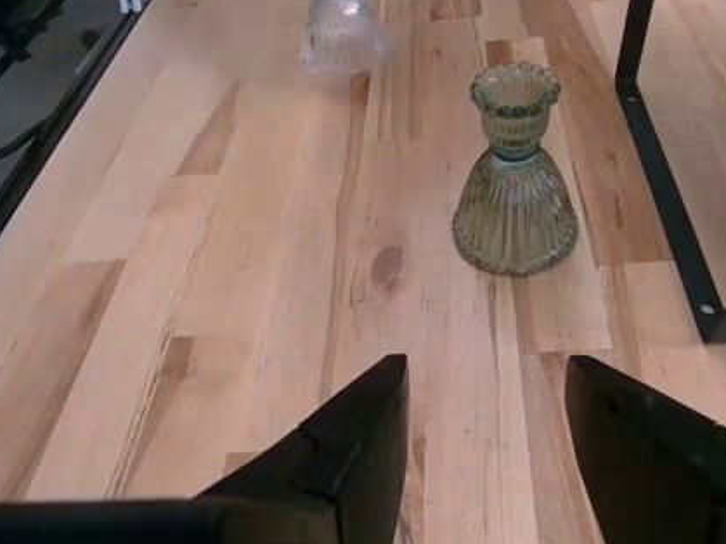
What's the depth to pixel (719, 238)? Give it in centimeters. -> 27.4 cm
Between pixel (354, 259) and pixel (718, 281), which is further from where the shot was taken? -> pixel (354, 259)
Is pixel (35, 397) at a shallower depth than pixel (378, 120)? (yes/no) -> yes
